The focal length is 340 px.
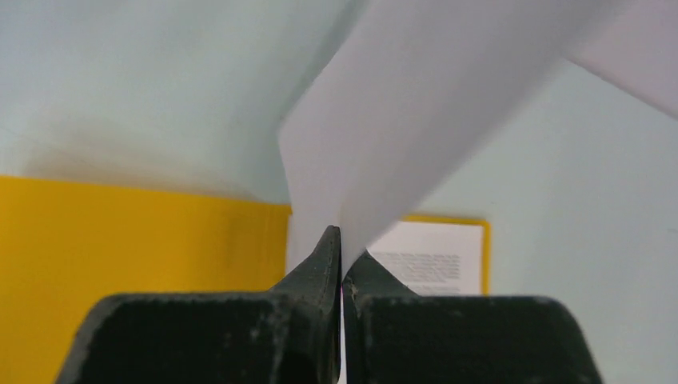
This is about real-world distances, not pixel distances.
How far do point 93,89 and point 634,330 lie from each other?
0.657 metres

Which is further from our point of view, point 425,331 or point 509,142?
point 509,142

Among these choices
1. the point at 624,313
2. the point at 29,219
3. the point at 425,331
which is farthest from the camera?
the point at 624,313

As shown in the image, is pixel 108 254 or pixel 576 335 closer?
pixel 576 335

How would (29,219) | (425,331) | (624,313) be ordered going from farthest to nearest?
1. (624,313)
2. (29,219)
3. (425,331)

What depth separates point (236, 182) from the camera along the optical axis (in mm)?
367

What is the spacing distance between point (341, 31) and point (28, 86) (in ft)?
1.125

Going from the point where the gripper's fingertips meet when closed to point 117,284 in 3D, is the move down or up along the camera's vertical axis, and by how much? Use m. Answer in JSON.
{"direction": "down", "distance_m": 0.072}

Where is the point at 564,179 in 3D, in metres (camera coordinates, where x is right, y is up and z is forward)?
(0.265, 0.017, 0.405)

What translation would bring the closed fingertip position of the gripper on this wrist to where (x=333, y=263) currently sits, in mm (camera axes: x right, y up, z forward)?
(-2, -3, -50)

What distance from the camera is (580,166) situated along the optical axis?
40.9cm

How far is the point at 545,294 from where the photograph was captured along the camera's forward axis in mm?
383

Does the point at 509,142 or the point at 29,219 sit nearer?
the point at 29,219

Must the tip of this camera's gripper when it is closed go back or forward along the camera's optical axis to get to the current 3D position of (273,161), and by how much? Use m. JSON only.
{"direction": "forward", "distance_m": 0.225}

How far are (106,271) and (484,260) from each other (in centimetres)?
39.1

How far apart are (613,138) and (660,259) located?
15.2 centimetres

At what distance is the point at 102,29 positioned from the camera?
376 millimetres

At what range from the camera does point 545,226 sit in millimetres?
394

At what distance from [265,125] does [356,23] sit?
165 millimetres

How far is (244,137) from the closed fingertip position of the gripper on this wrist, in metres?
0.261

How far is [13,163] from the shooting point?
1.137 feet

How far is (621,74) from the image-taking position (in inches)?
16.39

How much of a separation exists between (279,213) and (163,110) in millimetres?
169

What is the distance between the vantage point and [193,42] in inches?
15.14

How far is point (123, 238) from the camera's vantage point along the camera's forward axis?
1.116 feet

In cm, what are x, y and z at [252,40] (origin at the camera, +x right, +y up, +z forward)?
(-10.3, 17.5, 39.2)

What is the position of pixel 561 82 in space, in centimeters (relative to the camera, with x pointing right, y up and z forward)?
(27.3, 13.8, 42.4)
